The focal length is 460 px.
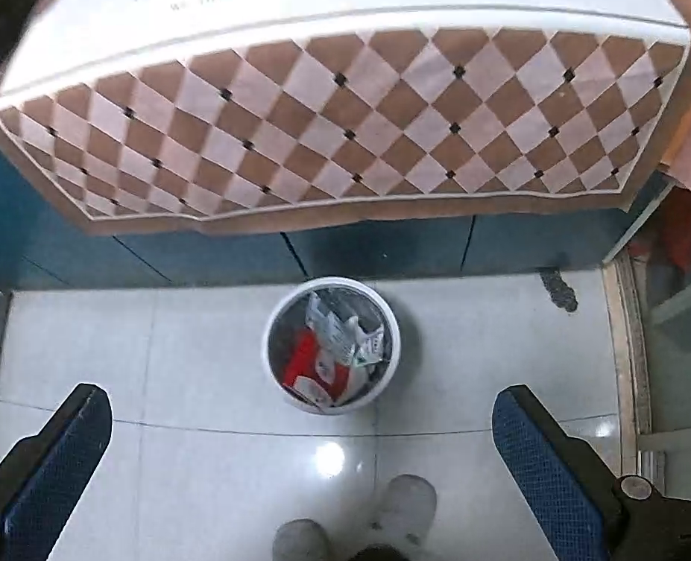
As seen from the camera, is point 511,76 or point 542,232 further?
point 542,232

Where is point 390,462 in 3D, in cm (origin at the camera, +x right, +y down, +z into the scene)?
(10.2, 39.5, 95.4)

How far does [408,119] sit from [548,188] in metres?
0.233

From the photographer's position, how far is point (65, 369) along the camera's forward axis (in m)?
1.124

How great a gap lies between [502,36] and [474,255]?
0.594 meters

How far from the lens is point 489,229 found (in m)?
0.793

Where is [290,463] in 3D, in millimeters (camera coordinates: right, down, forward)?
(-117, 412, 979)

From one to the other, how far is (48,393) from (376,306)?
978 millimetres

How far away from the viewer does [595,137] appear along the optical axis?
1.541 ft

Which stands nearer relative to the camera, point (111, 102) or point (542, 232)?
point (111, 102)

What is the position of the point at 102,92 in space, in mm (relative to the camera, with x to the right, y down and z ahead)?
(-258, -199, 417)

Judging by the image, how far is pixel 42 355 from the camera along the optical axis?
114.8cm

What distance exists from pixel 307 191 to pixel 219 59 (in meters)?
0.225

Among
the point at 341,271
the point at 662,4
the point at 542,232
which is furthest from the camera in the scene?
the point at 341,271

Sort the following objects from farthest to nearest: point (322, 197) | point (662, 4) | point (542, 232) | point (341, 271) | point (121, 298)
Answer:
point (121, 298) → point (341, 271) → point (542, 232) → point (322, 197) → point (662, 4)

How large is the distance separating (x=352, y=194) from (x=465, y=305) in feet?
1.834

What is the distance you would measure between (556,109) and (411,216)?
10.32 inches

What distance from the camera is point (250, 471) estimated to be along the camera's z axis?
3.218 feet

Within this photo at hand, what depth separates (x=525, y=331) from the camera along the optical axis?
1010 millimetres

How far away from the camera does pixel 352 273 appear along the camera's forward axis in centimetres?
102.4

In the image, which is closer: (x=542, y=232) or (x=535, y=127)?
(x=535, y=127)

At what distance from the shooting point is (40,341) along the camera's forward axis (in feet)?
3.819

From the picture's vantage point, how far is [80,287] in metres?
1.163
